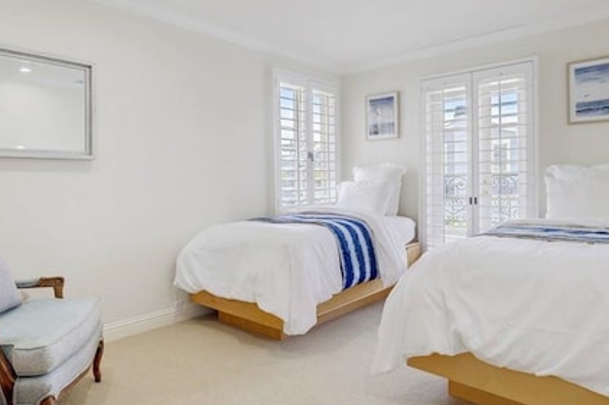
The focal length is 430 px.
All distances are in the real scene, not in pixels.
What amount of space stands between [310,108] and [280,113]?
0.50 meters

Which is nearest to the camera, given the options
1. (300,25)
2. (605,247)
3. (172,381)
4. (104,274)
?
(605,247)

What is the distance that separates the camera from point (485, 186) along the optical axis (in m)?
4.20

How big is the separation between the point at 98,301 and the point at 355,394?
58.9 inches

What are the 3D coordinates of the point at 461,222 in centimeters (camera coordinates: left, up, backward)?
(-156, -19, -441)

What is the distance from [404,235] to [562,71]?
2030 millimetres

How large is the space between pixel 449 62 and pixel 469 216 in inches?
62.2

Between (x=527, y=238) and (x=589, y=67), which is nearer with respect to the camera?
(x=527, y=238)

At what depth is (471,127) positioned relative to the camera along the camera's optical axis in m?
4.25

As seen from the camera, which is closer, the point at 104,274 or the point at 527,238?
the point at 527,238

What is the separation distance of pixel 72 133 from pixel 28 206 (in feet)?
1.85

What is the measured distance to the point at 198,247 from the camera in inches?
133

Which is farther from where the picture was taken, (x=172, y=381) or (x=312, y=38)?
(x=312, y=38)

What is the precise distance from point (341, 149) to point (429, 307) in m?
3.41

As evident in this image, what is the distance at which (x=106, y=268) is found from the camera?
3.11 metres

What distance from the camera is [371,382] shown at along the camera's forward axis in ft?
8.24

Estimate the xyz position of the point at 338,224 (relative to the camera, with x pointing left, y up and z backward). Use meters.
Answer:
(-0.26, -0.16, -3.37)

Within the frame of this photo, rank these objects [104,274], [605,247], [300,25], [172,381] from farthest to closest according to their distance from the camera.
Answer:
[300,25] → [104,274] → [172,381] → [605,247]

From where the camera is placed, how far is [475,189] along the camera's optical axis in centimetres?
426

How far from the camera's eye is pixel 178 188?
3.57 m

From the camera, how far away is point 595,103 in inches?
143

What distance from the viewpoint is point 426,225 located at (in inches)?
183

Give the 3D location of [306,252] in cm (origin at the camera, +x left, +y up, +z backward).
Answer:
(-1, -33, -289)
